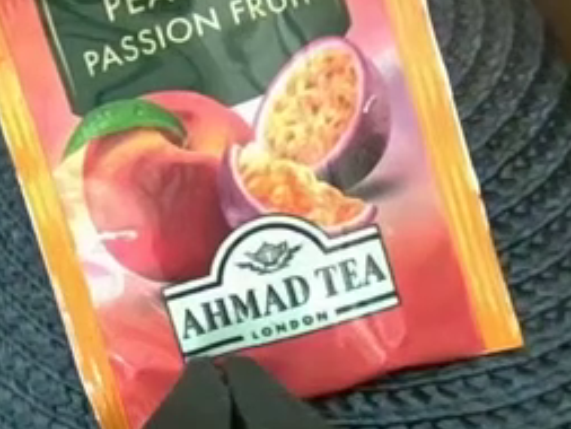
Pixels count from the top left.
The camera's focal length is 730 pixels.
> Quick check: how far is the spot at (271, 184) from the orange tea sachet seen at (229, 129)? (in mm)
about 9 millimetres
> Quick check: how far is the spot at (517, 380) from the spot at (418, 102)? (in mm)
about 40 millimetres
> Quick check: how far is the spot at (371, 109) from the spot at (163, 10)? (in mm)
about 31 millimetres
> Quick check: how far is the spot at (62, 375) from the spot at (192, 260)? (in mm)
about 27 millimetres
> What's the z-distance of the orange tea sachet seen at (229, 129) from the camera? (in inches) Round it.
about 4 inches
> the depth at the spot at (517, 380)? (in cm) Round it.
about 11 centimetres
